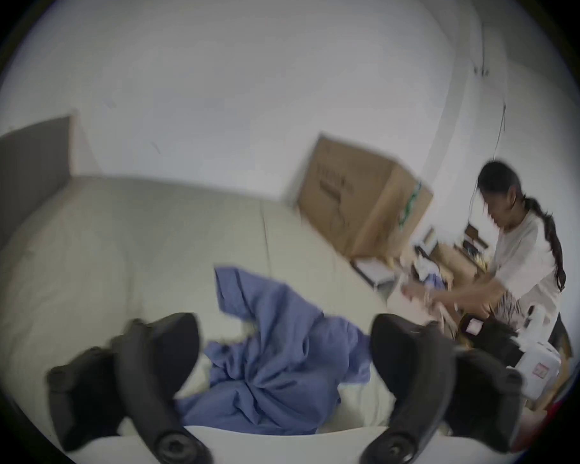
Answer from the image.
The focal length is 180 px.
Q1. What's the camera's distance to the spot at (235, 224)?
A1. Around 73.3 centimeters.

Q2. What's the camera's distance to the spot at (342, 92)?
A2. Around 92.5 centimeters.

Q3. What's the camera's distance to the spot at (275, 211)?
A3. Around 101.5 centimeters.

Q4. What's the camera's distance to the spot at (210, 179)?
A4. Around 95.8 centimeters.

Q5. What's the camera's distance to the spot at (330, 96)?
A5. Around 92.0 centimeters.

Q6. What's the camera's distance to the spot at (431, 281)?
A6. Around 84.1 centimeters.

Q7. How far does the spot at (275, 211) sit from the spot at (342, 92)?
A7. Around 91.0 centimeters.

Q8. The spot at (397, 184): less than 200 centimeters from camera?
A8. Yes.

